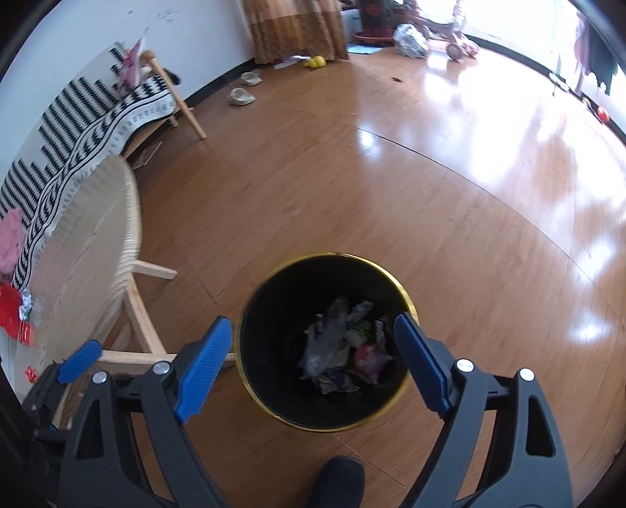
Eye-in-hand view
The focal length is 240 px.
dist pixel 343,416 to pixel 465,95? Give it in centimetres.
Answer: About 146.2 centimetres.
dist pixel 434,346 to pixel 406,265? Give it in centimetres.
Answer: About 53.6 centimetres.
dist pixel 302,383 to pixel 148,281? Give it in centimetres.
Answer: About 70.7 centimetres.
